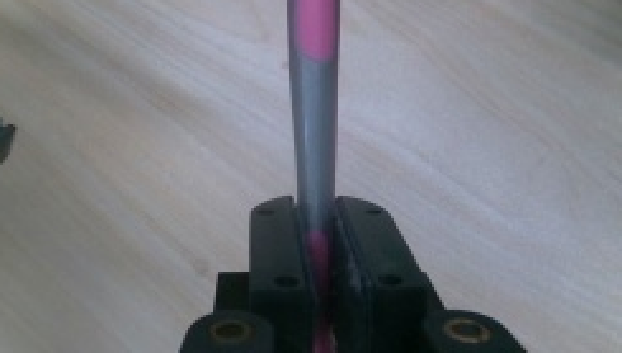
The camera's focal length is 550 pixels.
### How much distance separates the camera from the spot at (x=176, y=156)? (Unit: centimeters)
22.0 centimetres

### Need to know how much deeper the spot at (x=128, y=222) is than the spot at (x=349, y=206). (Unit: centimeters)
12.5 centimetres

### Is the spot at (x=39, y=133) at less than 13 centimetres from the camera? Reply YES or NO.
NO

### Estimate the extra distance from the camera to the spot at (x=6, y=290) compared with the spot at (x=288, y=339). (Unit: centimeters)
14.9 centimetres

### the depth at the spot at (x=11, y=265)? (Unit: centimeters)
22.3 centimetres

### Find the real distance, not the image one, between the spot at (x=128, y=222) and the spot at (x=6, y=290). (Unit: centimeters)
6.3 centimetres

